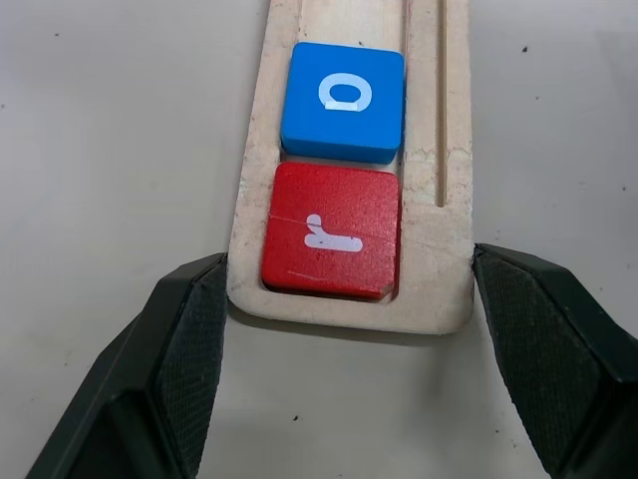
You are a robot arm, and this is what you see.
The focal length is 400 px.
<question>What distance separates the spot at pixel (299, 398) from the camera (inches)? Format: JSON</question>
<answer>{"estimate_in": 3.6}</answer>
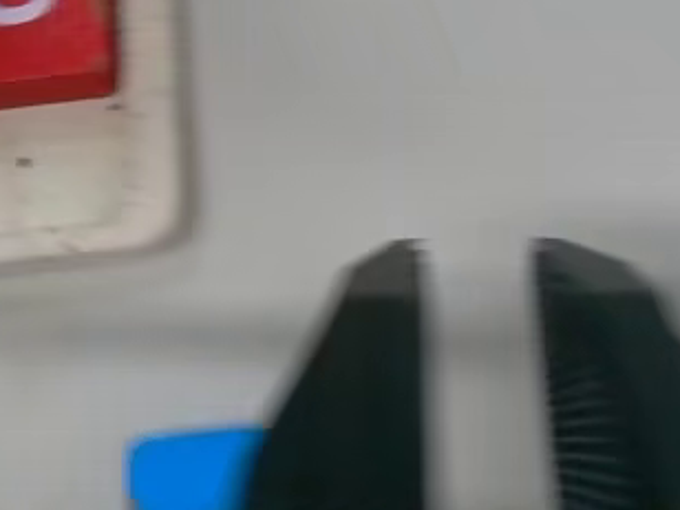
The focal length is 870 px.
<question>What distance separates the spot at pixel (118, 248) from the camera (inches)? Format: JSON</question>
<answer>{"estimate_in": 5.9}</answer>
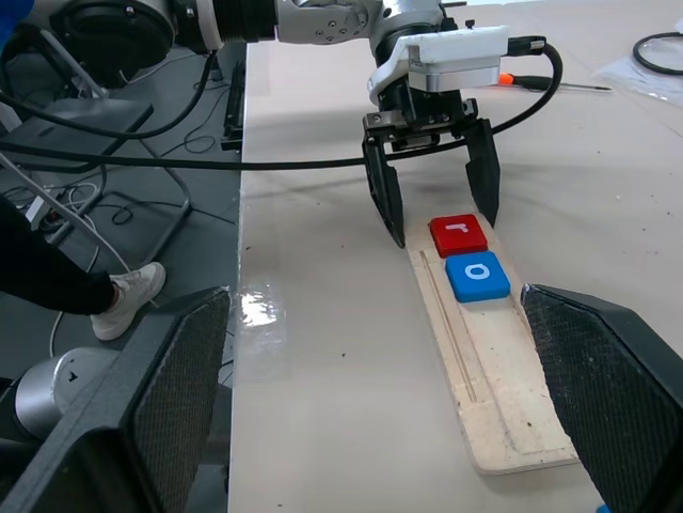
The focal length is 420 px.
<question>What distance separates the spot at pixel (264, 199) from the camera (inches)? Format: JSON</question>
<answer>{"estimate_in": 13.0}</answer>
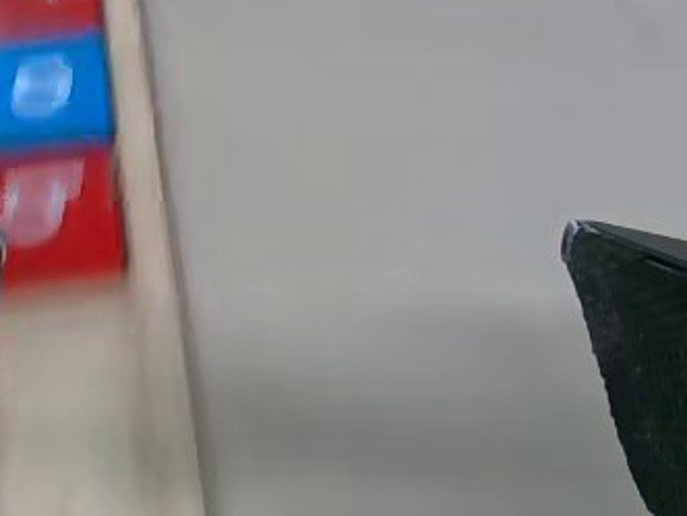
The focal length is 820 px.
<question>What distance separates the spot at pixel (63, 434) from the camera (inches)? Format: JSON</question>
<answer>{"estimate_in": 6.4}</answer>
